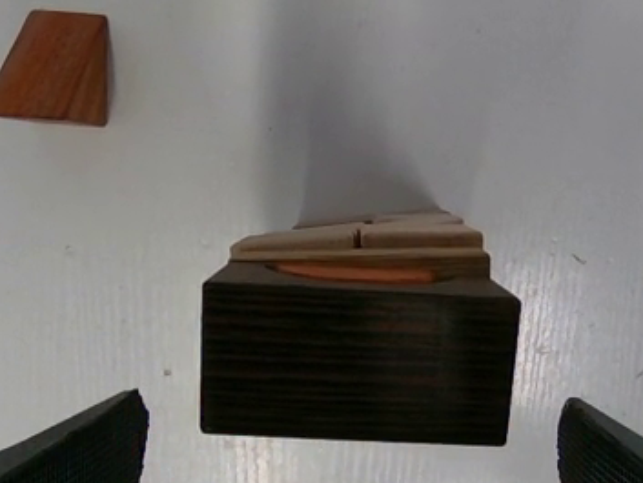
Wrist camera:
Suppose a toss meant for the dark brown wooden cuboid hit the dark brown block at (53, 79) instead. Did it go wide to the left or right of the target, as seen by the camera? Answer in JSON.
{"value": "left"}
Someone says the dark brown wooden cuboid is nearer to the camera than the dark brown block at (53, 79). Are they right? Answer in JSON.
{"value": "yes"}
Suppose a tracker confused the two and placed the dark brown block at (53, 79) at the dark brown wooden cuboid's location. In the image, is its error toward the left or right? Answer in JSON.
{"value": "right"}
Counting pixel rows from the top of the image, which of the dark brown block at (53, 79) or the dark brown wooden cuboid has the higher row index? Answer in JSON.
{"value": "the dark brown wooden cuboid"}
